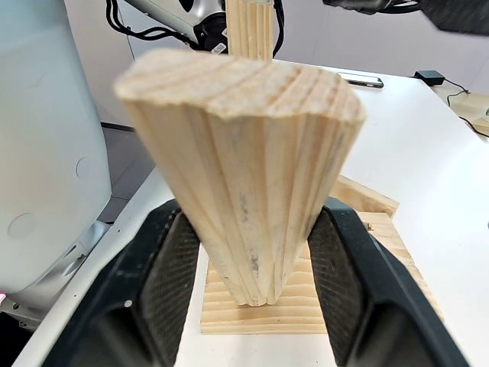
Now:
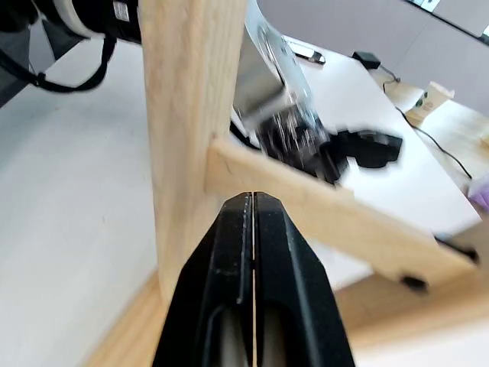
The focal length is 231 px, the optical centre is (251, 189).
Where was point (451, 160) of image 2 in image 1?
out of view
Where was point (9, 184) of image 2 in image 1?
hidden
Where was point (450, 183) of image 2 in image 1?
out of view
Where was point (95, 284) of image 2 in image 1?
hidden
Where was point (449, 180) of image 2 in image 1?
out of view
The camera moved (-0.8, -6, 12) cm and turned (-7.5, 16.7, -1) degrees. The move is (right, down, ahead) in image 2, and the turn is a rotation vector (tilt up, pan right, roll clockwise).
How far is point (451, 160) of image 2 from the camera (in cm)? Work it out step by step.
In image 1: out of view, so can't triangulate
Depth by eye ≈ 56.9 cm
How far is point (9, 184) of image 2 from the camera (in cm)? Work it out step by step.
In image 1: hidden, so can't triangulate
Depth by eye ≈ 19.8 cm
